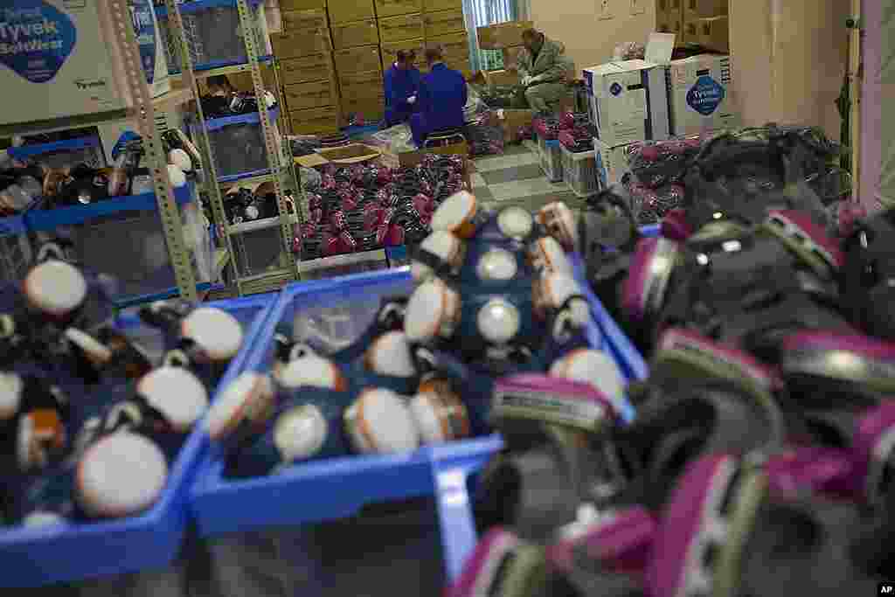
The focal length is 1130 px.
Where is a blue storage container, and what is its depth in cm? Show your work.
Position in the image: (351, 471)
Edges: (194, 510), (592, 295)
Span in pixels = √((592 - 194)² + (510 - 295)²) = 452 px
Physical span ≈ 47.0 cm
Depth = focal length × physical span / span in pixels = 1130 × 47.0 / 452 = 117.5 cm
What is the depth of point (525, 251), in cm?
139.8
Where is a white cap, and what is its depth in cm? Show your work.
Position in the image: (120, 475)
Edges: (78, 501), (161, 451)
Span in pixels = √((161 - 78)² + (501 - 451)²) = 97 px
Physical span ≈ 9.9 cm
Depth = focal length × physical span / span in pixels = 1130 × 9.9 / 97 = 115.3 cm
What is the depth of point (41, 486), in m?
1.190
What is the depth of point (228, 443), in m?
1.207
